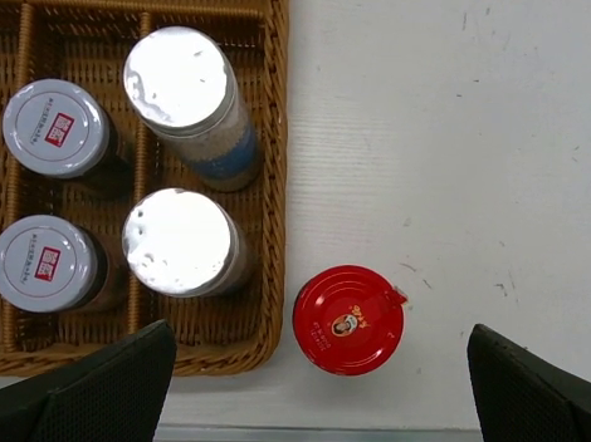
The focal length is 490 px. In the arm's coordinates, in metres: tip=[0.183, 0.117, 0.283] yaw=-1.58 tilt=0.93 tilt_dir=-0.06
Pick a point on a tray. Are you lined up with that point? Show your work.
Tray: pixel (11, 29)
Spot straight below the gripper: (312, 318)
Error right in the picture: about -0.241 m
Error up in the picture: about 0.223 m
Picture right, in the arm's axes = (cos(yaw), sin(yaw)) = (cos(-1.58), sin(-1.58)) = (-0.009, -1.000)
Picture up, in the arm's axes = (-sin(yaw), cos(yaw)) = (1.000, -0.009)
Move = error right * picture right + error up * picture up = -0.241 * (-0.009, -1.000) + 0.223 * (1.000, -0.009) = (0.225, 0.239) m
Goal = tip + move = (0.183, 0.117) + (0.225, 0.239) = (0.408, 0.356) m
Length of the move = sqrt(0.225^2 + 0.239^2) = 0.328 m
Lined up (within 0.02 m)? 0.328 >= 0.02, so no
